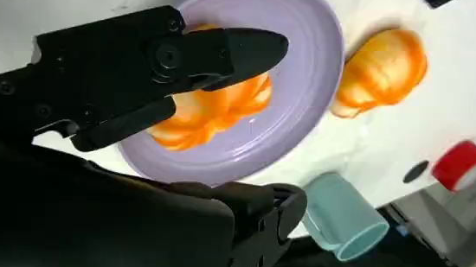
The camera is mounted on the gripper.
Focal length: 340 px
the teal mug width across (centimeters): 8
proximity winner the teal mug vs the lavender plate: lavender plate
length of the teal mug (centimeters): 12
